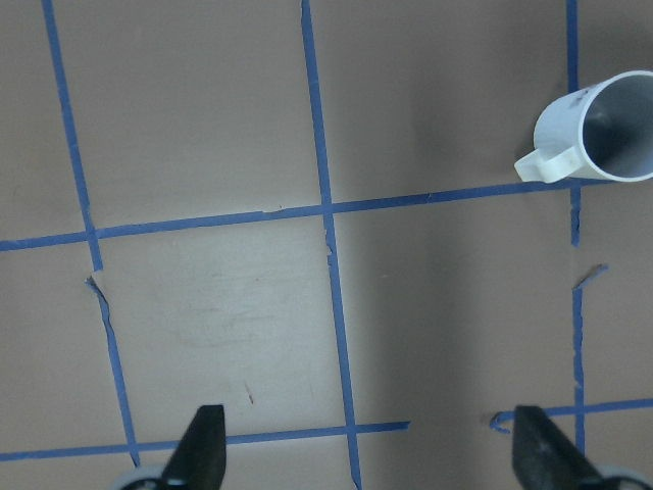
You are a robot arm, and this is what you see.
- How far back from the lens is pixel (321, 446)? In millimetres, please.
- 514 millimetres
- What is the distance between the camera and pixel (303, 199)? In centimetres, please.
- 47 centimetres
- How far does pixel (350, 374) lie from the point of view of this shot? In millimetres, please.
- 498 millimetres
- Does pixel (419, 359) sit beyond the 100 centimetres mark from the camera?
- no
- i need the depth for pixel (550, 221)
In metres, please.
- 0.46 metres
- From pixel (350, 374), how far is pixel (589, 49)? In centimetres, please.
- 39 centimetres
